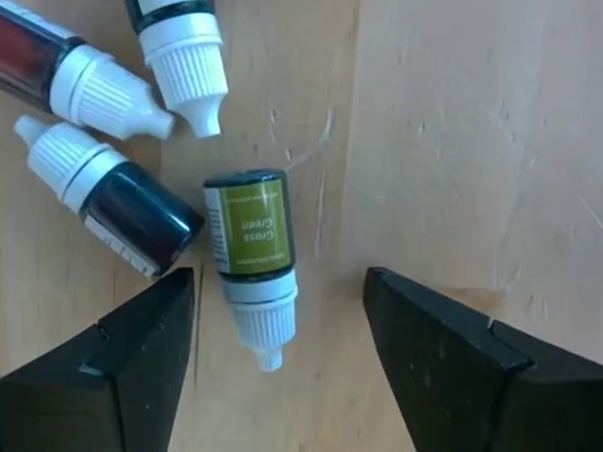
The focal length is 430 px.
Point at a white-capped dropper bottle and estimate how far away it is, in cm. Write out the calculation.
Pixel: (170, 7)
Edge pixels: (148, 65), (221, 45)
Span in pixels = √((221 - 148)² + (65 - 45)²) = 76 px
True span ≈ 1.6 cm
Depth = focal length · true span / span in pixels = 430 · 1.6 / 76 = 9.1 cm
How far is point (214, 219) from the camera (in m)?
0.096
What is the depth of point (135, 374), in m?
0.063
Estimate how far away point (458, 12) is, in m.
0.098
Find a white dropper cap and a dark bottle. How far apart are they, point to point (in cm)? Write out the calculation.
White dropper cap: pixel (261, 301), depth ≈ 9.8 cm
Dark bottle: pixel (141, 220), depth ≈ 9.7 cm
Offset in the image plane ≈ 3.3 cm
Depth offset = 9.8 - 9.7 = 0.1 cm
Straight-line distance = √(offset in the image plane² + depth offset²) = √(3.3² + 0.1²) = 3.3 cm
